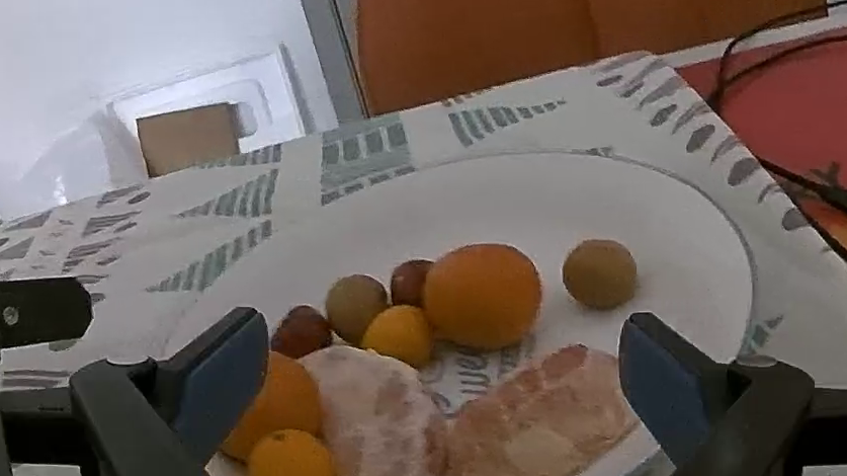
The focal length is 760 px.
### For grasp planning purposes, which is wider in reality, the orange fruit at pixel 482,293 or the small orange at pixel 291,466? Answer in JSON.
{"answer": "orange fruit"}

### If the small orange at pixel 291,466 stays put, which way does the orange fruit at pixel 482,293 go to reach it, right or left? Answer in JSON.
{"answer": "left"}

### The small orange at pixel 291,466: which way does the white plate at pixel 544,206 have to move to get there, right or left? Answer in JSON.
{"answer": "left"}

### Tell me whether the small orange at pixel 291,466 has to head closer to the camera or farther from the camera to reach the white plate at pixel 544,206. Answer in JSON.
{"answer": "farther"}

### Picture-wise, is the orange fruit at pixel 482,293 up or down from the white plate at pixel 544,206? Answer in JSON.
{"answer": "down"}

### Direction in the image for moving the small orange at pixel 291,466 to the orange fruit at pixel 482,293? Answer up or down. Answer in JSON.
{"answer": "up"}

